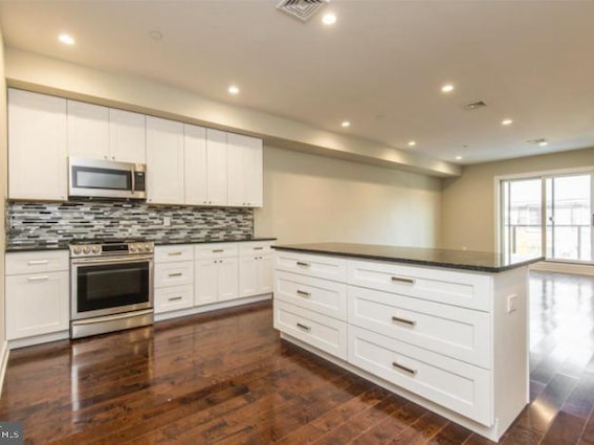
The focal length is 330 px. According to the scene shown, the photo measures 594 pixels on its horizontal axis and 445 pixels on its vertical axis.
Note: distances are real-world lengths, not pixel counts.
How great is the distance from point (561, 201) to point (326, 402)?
25.4ft

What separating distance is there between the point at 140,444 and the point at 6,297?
82.3 inches

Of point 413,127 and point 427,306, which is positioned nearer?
point 427,306

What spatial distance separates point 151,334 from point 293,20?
312cm

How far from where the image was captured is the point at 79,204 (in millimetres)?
3482

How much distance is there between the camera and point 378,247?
2.85m

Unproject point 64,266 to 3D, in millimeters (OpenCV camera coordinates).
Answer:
(-2217, 419, 3030)

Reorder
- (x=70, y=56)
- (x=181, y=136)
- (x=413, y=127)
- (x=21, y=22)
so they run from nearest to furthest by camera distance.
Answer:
(x=21, y=22) < (x=70, y=56) < (x=181, y=136) < (x=413, y=127)

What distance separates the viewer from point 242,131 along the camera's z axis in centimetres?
432

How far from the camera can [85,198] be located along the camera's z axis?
10.8 feet

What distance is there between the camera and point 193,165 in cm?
401

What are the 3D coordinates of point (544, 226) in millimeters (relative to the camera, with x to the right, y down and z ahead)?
(5482, 92, 7437)

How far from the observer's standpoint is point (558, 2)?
7.54 feet

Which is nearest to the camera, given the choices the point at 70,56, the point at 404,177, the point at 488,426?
the point at 488,426

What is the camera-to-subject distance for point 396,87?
12.1 feet

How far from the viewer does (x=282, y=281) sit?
3.01 meters

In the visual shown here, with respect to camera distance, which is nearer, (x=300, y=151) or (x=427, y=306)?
(x=427, y=306)

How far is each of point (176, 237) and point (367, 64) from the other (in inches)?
119

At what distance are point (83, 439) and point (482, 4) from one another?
3.62m

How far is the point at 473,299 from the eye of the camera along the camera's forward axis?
174 cm

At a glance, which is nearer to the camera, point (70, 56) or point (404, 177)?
point (70, 56)

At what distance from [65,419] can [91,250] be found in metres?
1.72

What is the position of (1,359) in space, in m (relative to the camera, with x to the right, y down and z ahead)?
(-2.19, 1.02, 2.34)
